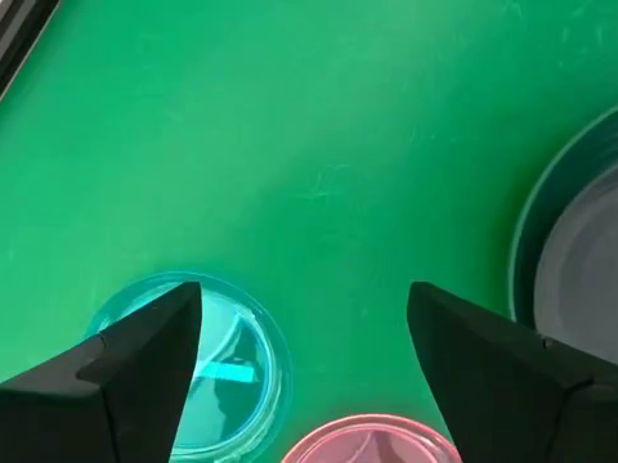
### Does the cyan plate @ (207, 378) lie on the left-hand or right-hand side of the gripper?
Left for the cyan plate @ (207, 378).

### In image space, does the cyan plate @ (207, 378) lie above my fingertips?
No.

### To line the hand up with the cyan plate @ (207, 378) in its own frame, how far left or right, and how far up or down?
Shift 5.7 cm left and 15.6 cm down.

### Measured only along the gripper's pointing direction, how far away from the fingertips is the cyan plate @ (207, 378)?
Looks like 16.4 cm.

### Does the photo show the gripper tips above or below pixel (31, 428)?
In the photo, the gripper tips are above pixel (31, 428).

